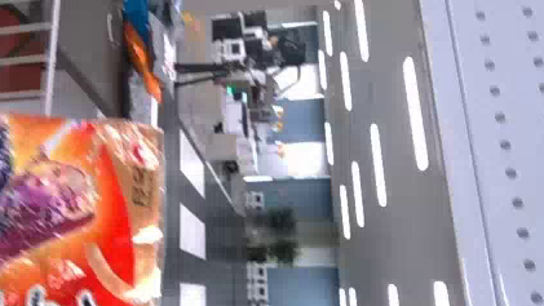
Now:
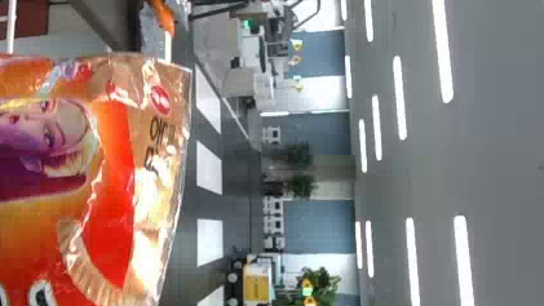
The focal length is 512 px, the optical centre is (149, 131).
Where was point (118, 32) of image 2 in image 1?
[110, 99]
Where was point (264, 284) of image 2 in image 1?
out of view
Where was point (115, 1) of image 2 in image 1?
[107, 70]
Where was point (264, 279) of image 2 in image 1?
out of view
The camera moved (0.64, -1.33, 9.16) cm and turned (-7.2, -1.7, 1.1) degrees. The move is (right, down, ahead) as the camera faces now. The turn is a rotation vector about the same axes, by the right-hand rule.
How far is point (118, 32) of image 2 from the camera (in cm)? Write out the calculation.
In image 1: (110, 99)
Lens distortion: small
Corrected for the turn = (110, 99) rotated by (7.2, 1.7, -1.1) degrees = (124, 34)
Shift in x = 124 - 118 = 6 px, too small to triangulate
Estimated depth ≈ 123.7 cm
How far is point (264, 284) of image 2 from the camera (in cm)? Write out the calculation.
In image 1: out of view, so can't triangulate
Estimated depth ≈ 677.7 cm
